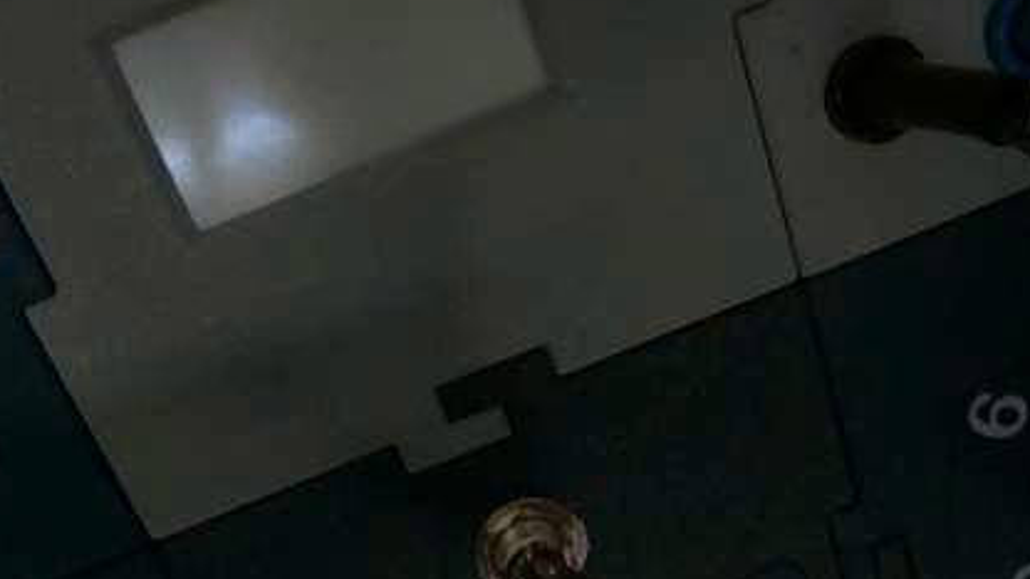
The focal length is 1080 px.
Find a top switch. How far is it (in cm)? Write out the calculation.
Position in the image: (531, 545)
Opposite edges: (475, 555), (586, 526)
Size in pixels = √((586 − 475)² + (555 − 526)²) = 115 px
Physical size ≈ 1.6 cm
Distance from the camera = focal length × physical size ÷ size in pixels = 1080 × 1.6 ÷ 115 = 15.0 cm
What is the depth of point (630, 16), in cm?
13.1
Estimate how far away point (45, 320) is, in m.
0.134
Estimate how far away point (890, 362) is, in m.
0.152
